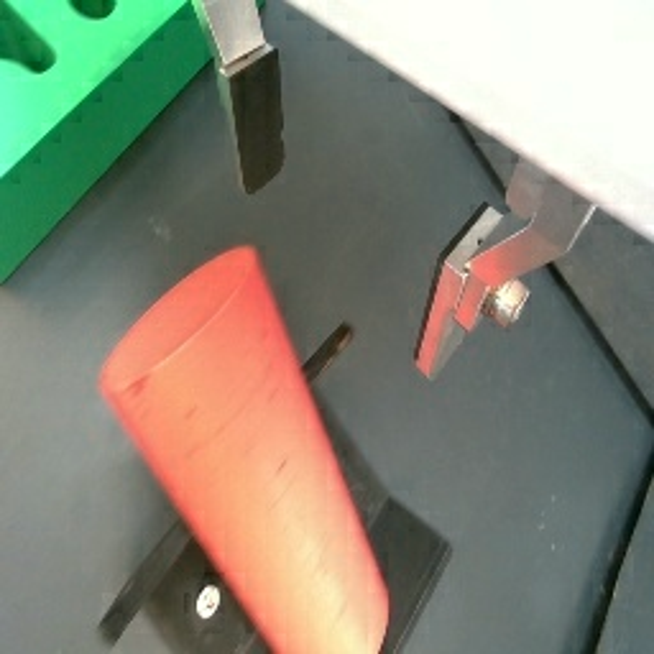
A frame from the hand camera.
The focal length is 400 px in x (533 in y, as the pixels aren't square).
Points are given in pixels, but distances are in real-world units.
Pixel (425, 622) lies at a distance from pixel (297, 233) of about 19cm.
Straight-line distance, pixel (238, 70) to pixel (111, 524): 17cm.
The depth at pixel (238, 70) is 13cm.
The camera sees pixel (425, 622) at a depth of 23cm.
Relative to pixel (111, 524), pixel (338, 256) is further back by 7cm.
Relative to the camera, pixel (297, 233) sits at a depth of 26cm.
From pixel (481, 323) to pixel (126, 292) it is 24cm.
